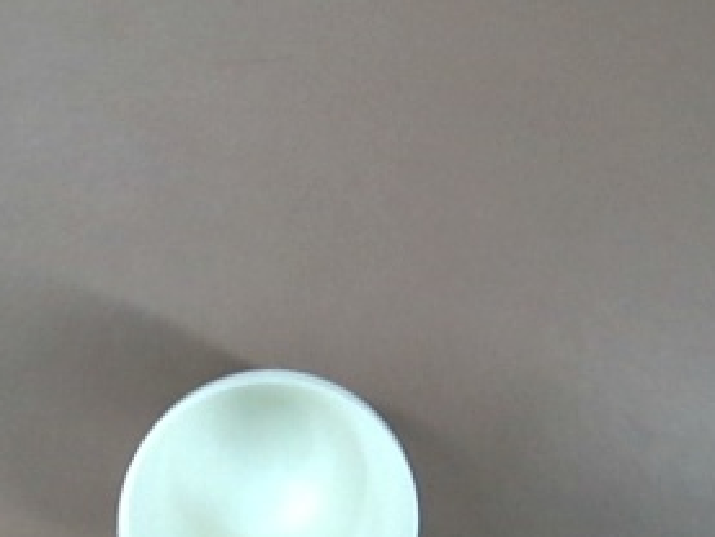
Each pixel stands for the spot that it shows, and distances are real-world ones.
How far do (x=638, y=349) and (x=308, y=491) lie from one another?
0.140m

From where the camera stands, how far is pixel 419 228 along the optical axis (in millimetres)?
343

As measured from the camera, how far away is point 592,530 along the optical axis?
35.3 centimetres

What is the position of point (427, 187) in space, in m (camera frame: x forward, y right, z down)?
(0.343, 0.023, -0.027)

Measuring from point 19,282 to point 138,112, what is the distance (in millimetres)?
69

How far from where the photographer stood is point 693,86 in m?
0.358

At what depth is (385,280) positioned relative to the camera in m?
0.341

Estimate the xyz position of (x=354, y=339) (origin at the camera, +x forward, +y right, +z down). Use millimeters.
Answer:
(339, -1, 24)

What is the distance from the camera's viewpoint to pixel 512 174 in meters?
0.348

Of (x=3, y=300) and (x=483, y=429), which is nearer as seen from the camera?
(x=3, y=300)

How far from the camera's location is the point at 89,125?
0.325 meters

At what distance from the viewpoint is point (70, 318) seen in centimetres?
32.4

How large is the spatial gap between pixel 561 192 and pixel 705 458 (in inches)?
4.18

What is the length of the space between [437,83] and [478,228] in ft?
0.166

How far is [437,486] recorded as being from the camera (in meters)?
0.344

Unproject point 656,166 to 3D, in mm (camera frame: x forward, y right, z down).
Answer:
(356, 102, -35)

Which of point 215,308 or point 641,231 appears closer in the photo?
point 215,308

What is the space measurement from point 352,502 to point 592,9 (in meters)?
0.190

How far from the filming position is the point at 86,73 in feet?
1.065

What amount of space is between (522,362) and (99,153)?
6.28 inches

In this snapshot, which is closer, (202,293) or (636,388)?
(202,293)
